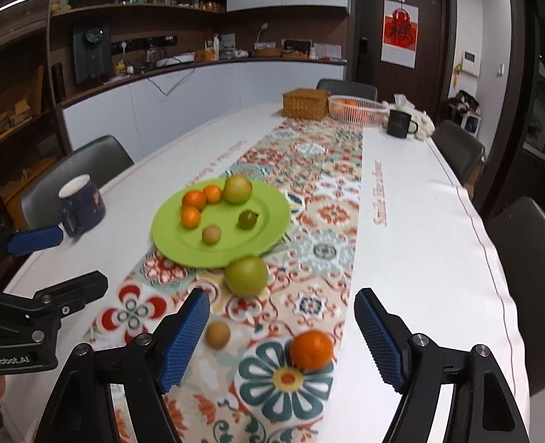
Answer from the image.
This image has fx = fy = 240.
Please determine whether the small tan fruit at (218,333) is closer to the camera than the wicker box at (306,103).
Yes
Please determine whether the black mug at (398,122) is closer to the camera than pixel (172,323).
No
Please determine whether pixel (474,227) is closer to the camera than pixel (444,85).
Yes
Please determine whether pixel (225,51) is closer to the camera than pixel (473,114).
No
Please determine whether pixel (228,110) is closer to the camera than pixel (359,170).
No
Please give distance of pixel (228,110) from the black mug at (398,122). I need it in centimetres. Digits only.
146.9
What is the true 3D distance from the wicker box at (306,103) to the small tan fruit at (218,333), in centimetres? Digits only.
84.6
